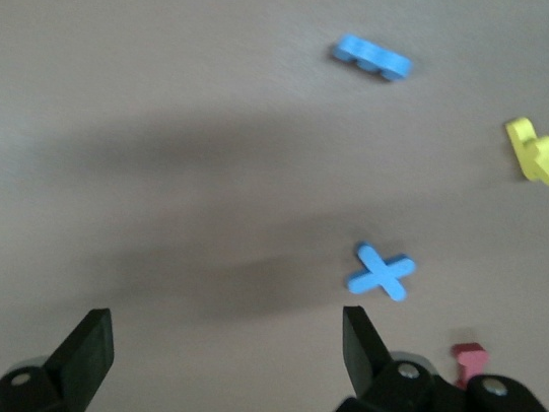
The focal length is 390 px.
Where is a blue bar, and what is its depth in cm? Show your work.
Position in the image: (373, 58)
Edges: (336, 43), (408, 73)
Apparent span = sqrt((408 - 336)^2 + (73 - 43)^2) = 78 px
True span ≈ 3.7 cm
Distance from the camera = focal length * true span / apparent span = 390 * 3.7 / 78 = 18.5 cm
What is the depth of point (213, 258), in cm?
22.7
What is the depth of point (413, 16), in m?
0.200
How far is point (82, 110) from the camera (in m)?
0.215
